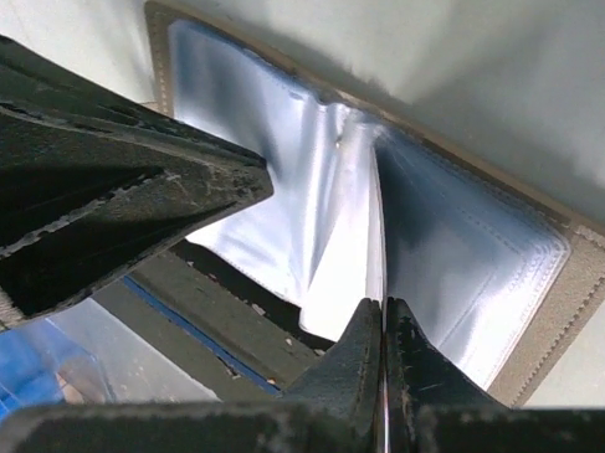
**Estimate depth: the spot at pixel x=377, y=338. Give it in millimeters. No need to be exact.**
111

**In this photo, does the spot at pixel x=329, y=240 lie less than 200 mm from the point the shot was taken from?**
yes

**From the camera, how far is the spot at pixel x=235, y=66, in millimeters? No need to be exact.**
165

